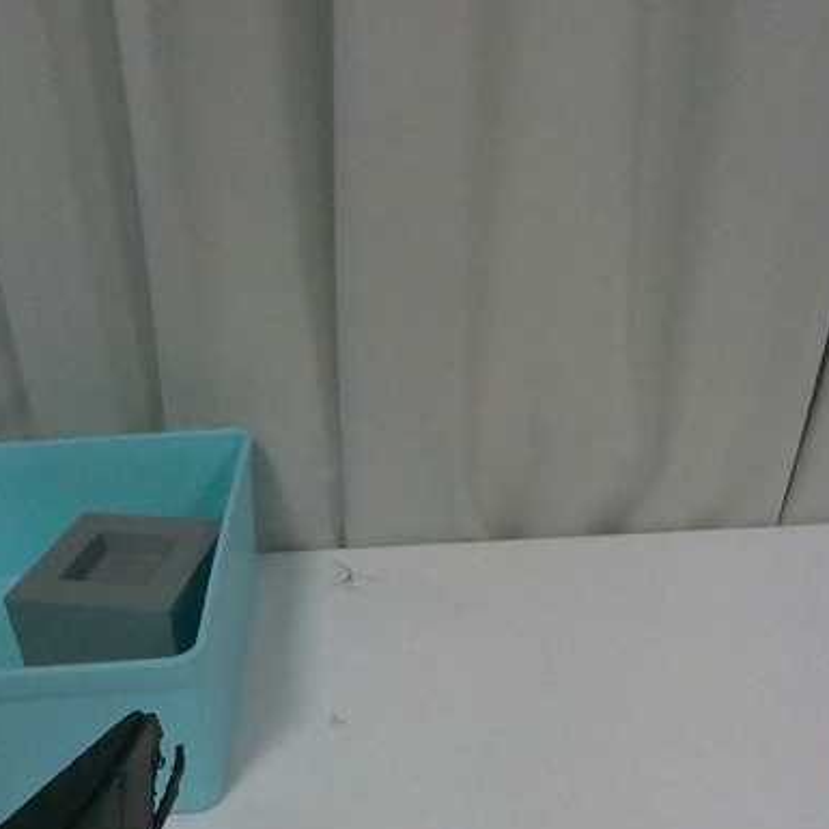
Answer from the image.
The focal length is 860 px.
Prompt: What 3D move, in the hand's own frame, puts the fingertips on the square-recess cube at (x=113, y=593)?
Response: Left 15.8 cm, then down 17.9 cm, then forward 28.6 cm

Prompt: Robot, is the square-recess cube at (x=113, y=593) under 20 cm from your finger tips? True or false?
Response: False

